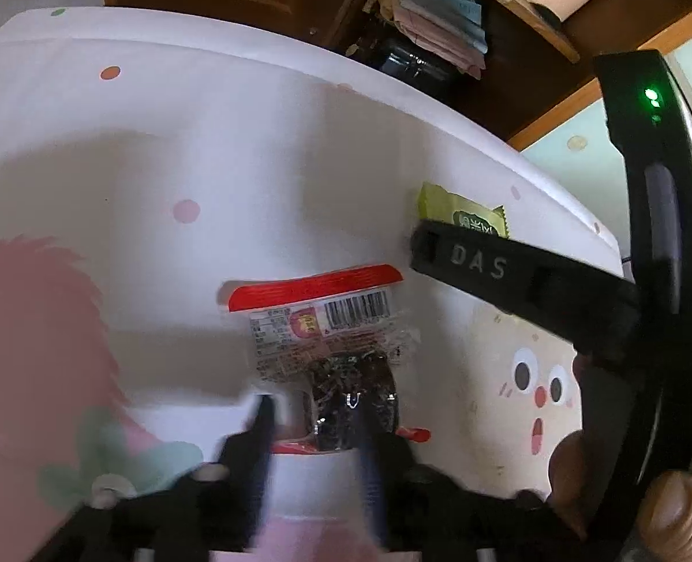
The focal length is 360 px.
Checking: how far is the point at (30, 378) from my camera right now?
0.100 m
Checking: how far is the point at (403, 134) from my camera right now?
0.217 m
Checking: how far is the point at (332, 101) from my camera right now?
0.202 m
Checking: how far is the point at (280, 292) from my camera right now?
0.155 m
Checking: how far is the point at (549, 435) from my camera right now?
0.206 m
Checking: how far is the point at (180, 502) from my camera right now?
0.063 m
